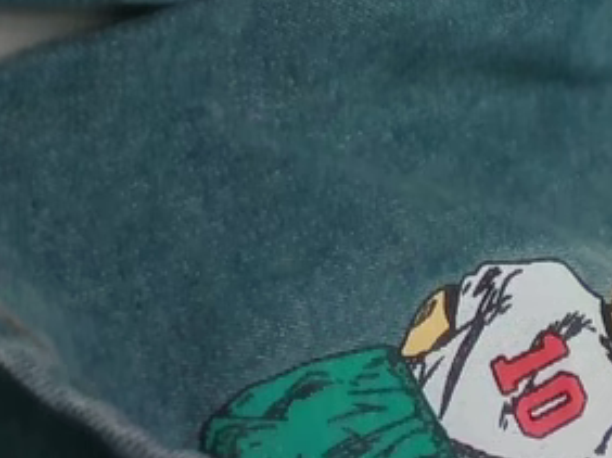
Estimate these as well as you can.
Q1. how far away is pixel (252, 31) from pixel (181, 137)
(in cm) Number only.
A1. 2.9

Q2. I'd like the distance from the camera to pixel (289, 113). (in cm) Number only.
A2. 27.6

Q3. From where this photo was taken, how far away is pixel (263, 105) (cm)? Number only.
A3. 27.3

Q4. From the camera, how far is pixel (450, 259) (cm)? Number only.
A4. 28.2

Q5. Distance of pixel (181, 137) from camera < 16 centimetres? True or false?
A5. False

Q6. How far into the scene is pixel (465, 161), counting from the camera (cm)? Number only.
A6. 30.3

Q7. How far into the scene is pixel (252, 31), counting from the camera (cm)? Number only.
A7. 27.0

